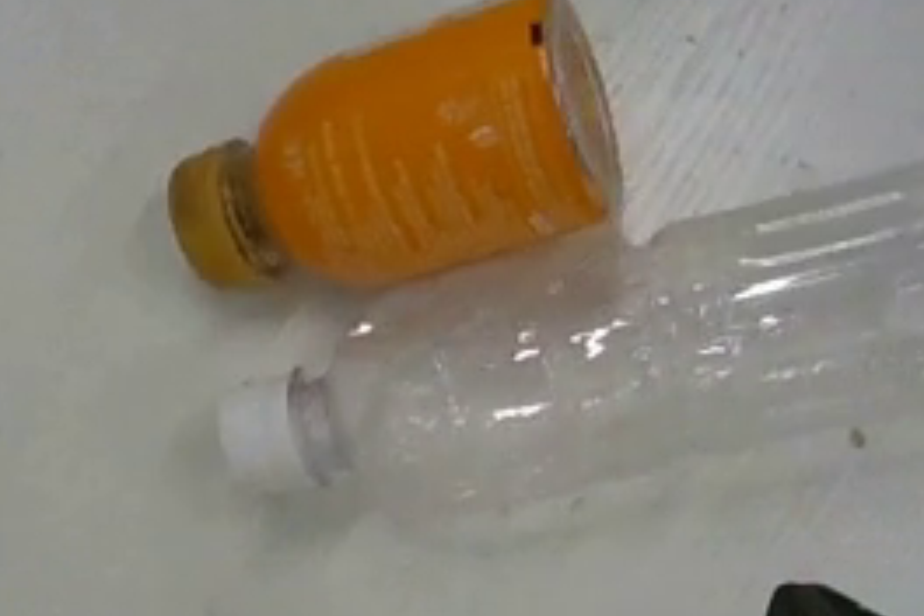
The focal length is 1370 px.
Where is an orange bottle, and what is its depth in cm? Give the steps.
Position in the image: (432, 141)
Edge pixels: (351, 54), (429, 271)
Size in pixels = √((429 - 351)² + (271 - 54)²) = 231 px
True size ≈ 5.9 cm
Depth = focal length · true size / size in pixels = 1370 · 5.9 / 231 = 35.0 cm
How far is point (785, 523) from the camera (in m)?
0.377
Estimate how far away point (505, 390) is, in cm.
39.4
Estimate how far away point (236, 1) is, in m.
0.427
